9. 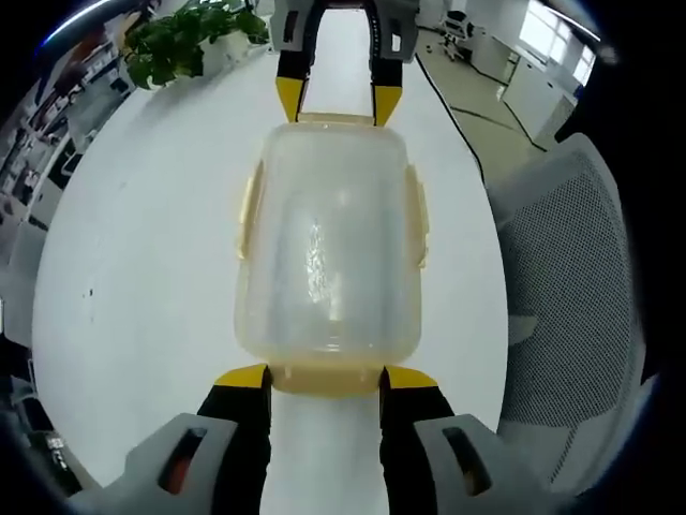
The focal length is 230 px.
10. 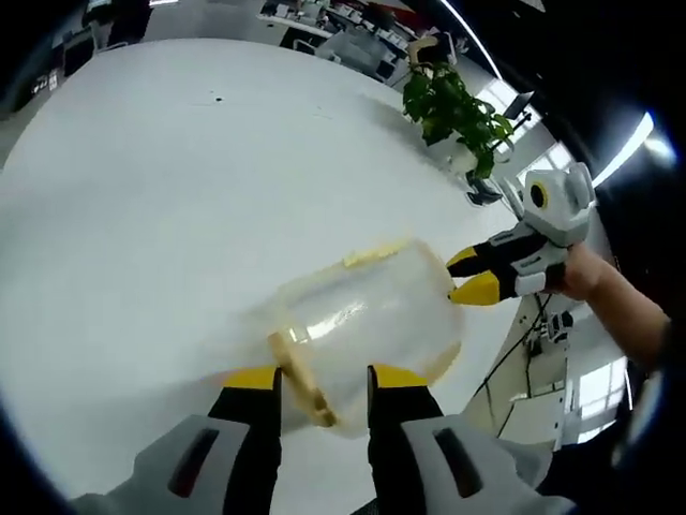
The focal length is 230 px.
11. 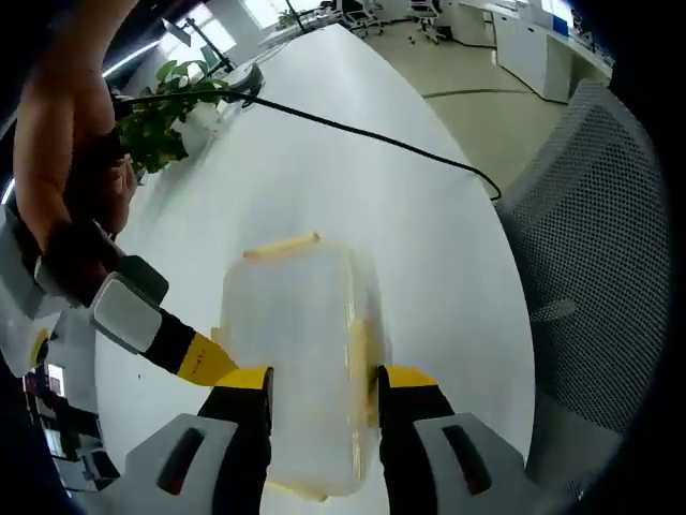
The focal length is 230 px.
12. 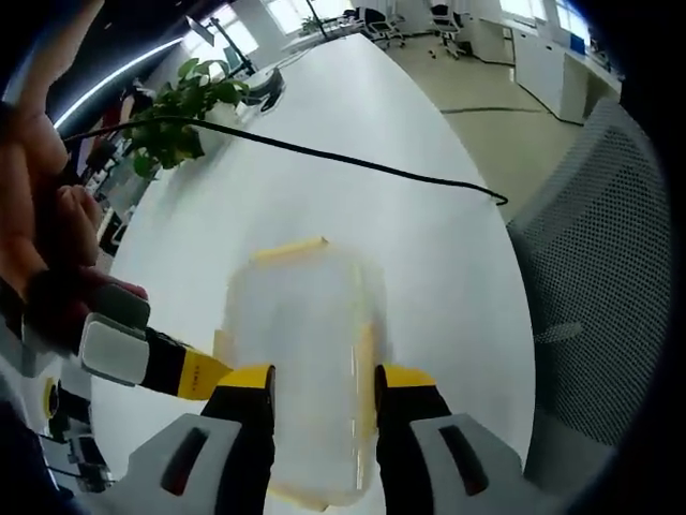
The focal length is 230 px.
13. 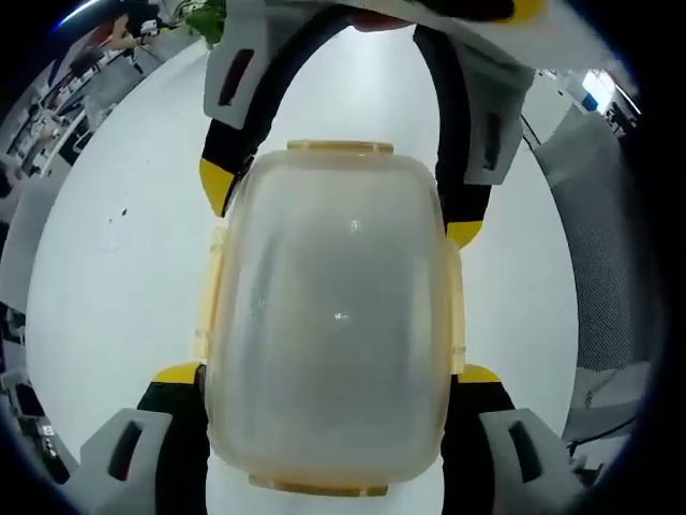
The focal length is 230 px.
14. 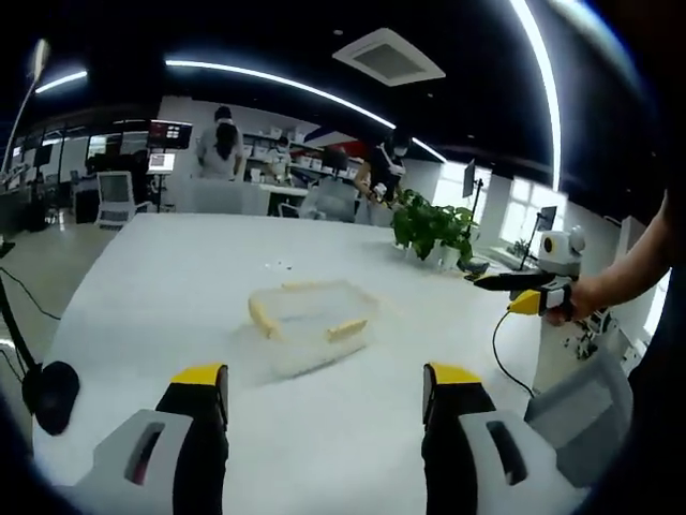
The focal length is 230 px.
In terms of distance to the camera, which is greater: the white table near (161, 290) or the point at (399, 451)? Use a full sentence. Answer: Of the white table near (161, 290) and the point at (399, 451), the one sitting further away is the white table near (161, 290).
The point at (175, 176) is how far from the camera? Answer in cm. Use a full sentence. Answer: The point at (175, 176) has a depth from the camera of 290.4 centimeters.
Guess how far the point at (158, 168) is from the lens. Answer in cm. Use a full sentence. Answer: The scene depth at the point at (158, 168) is 209.2 centimeters.
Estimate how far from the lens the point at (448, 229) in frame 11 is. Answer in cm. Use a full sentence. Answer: The camera is separated from the point at (448, 229) in frame 11 by 19.5 centimeters.
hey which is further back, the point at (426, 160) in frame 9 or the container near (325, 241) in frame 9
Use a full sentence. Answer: Of the point at (426, 160) in frame 9 and the container near (325, 241) in frame 9, the one farther from the camera is the point at (426, 160) in frame 9.
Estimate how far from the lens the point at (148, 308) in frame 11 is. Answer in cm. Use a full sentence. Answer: The depth of the point at (148, 308) in frame 11 is 7.0 centimeters.
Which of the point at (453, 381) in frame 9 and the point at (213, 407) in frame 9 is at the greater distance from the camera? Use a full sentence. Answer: Between the point at (453, 381) in frame 9 and the point at (213, 407) in frame 9, the object deeper in the scene is the point at (453, 381) in frame 9.
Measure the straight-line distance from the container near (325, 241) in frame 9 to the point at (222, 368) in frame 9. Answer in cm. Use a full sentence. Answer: A straight line from the container near (325, 241) in frame 9 to the point at (222, 368) in frame 9 would be 15.7 centimeters long.
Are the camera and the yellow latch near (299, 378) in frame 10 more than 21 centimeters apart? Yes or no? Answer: No.
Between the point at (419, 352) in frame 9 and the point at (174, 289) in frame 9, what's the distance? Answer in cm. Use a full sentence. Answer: The direct distance between the point at (419, 352) in frame 9 and the point at (174, 289) in frame 9 works out to 26.6 centimeters.
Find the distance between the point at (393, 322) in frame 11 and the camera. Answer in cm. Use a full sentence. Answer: By my estimate, the point at (393, 322) in frame 11 is 18.4 centimeters from the camera.
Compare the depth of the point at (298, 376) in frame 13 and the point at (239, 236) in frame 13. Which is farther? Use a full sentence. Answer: Of the point at (298, 376) in frame 13 and the point at (239, 236) in frame 13, the more remote from the camera is the point at (239, 236) in frame 13.
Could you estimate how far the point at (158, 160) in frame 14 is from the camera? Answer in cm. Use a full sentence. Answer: From where the picture was taken, the point at (158, 160) in frame 14 is about 205.2 centimeters away.
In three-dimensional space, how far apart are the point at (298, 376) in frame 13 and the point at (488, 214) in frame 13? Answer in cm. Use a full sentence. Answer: A straight line from the point at (298, 376) in frame 13 to the point at (488, 214) in frame 13 would be 21.6 centimeters long.
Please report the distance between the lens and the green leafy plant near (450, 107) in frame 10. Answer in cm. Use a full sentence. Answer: The distance from the camera to the green leafy plant near (450, 107) in frame 10 is 42.7 centimeters.
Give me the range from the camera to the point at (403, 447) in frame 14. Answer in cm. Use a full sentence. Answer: The z-distance from the camera to the point at (403, 447) in frame 14 is 17.1 centimeters.
